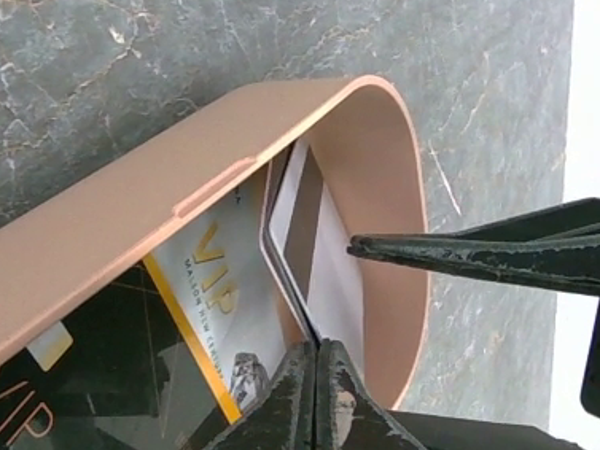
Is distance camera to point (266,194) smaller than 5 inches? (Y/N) N.
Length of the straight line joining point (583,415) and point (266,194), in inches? 26.4 inches.
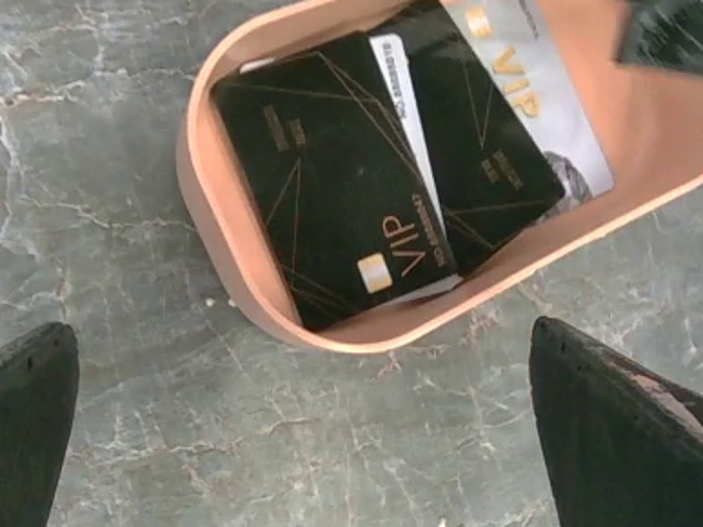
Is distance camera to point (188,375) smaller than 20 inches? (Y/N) Y.
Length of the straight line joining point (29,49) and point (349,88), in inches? 4.0 inches.
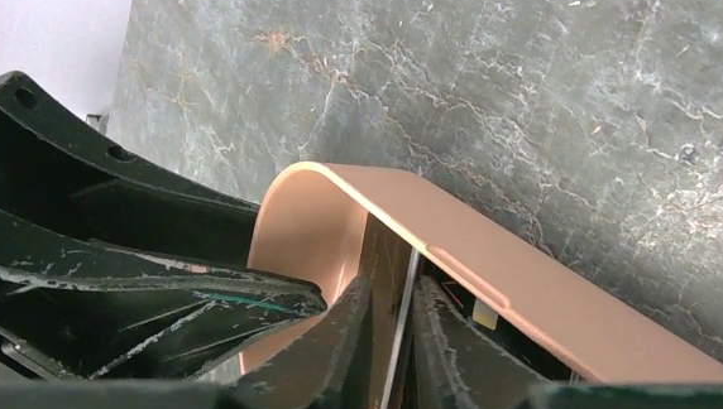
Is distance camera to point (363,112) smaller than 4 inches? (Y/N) N.
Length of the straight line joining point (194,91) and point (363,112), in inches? 7.8 inches.
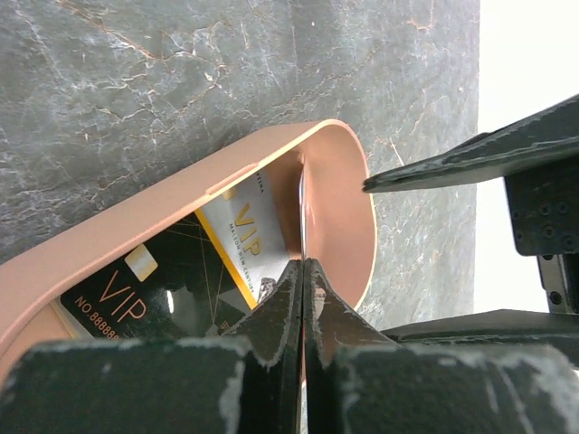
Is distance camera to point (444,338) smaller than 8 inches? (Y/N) Y.
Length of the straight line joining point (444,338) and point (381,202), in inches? 8.3 inches.
